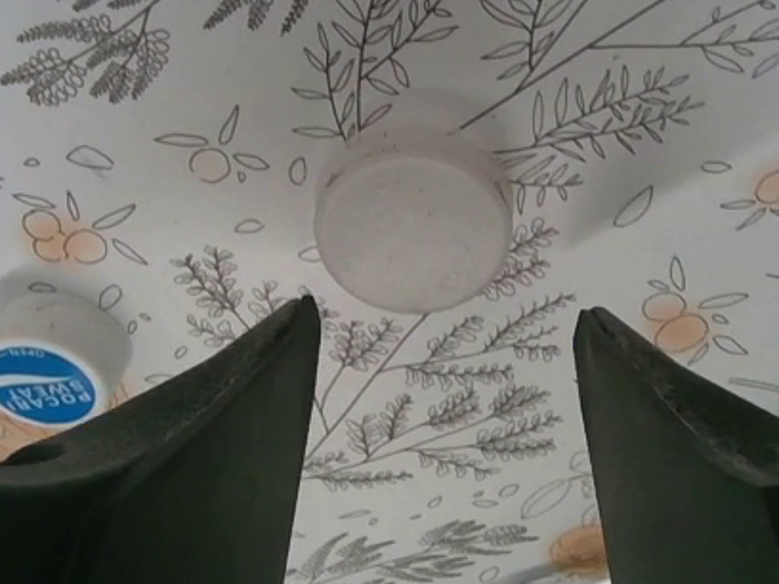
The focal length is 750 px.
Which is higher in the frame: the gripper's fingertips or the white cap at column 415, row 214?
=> the white cap at column 415, row 214
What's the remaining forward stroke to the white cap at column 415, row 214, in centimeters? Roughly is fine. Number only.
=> 2
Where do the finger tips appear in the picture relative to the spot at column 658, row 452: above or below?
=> above
